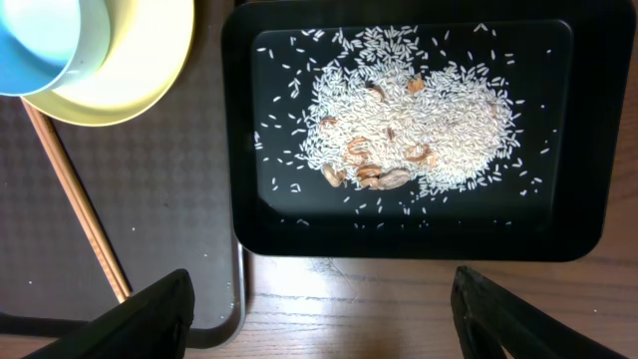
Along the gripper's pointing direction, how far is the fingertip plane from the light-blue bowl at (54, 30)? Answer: 9.0 inches ahead.
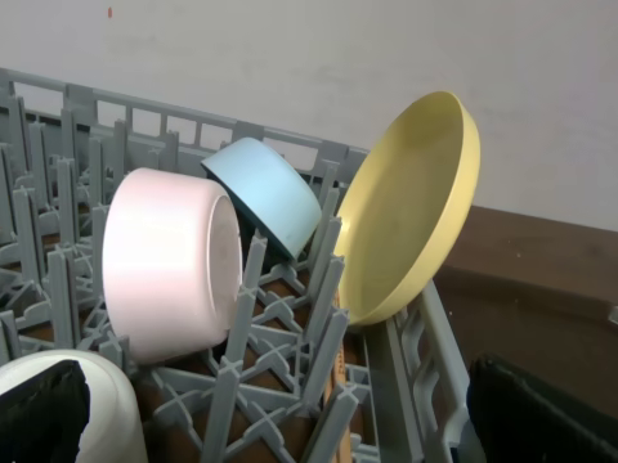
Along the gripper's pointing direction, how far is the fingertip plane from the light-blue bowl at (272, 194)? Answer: 9.1 inches ahead.
